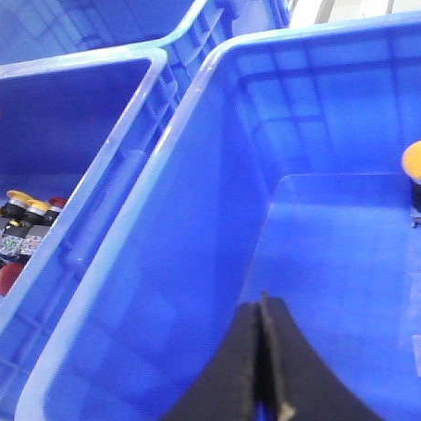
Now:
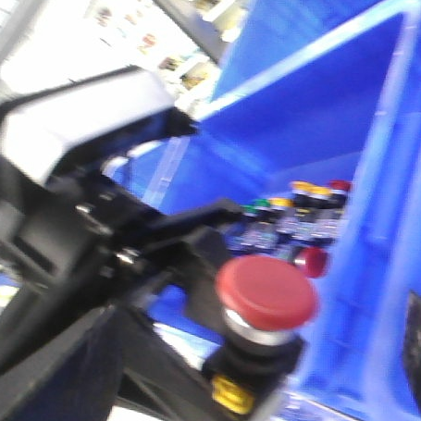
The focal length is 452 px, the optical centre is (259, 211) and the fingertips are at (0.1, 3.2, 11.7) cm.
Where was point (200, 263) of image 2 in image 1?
out of view
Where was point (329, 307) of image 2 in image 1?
[3, 326]
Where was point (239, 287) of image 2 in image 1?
out of view
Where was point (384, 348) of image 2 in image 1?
[50, 368]
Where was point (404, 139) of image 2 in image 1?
[124, 171]
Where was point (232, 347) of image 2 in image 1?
out of view
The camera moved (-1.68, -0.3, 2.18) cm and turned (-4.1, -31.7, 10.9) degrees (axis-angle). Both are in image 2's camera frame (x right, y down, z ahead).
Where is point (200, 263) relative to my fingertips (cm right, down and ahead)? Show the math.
In image 1: out of view, so can't triangulate
Depth by eye ~ 20.7 cm
Right of the camera = (x - centre x) * depth / focal length = (200 - 259) * 20.7 / 452 = -2.7 cm
Down from the camera = (y - centre y) * depth / focal length = (263 - 211) * 20.7 / 452 = 2.4 cm
Offset = (right, down, depth) - fingertips = (-2.7, 2.4, 20.7) - (0.1, 3.2, 11.7) = (-2.8, -0.8, 9.0) cm
Between the fingers? no
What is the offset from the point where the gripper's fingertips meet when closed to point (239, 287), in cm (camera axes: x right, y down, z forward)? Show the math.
In image 1: out of view, so can't triangulate
Depth by eye ~ 15.8 cm
Right of the camera = (x - centre x) * depth / focal length = (239 - 259) * 15.8 / 452 = -0.7 cm
Down from the camera = (y - centre y) * depth / focal length = (287 - 211) * 15.8 / 452 = 2.7 cm
Offset = (right, down, depth) - fingertips = (-0.7, 2.7, 15.8) - (0.1, 3.2, 11.7) = (-0.8, -0.5, 4.1) cm
Between the fingers? no
